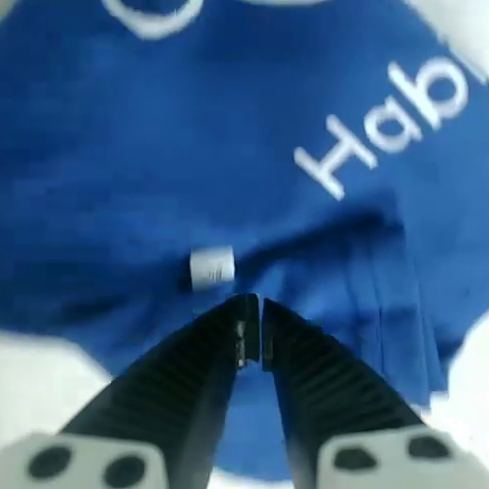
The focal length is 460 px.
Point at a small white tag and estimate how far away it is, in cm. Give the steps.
Location: (213, 267)
Opposite edges: (209, 248), (214, 285)
Size in the image = √((214 - 209)² + (285 - 248)²) = 37 px
Physical size ≈ 1.3 cm
Distance = focal length × physical size / size in the image = 460 × 1.3 / 37 = 16.2 cm
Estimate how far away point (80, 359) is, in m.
0.17
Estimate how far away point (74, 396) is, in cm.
17.7
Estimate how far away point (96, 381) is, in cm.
17.5
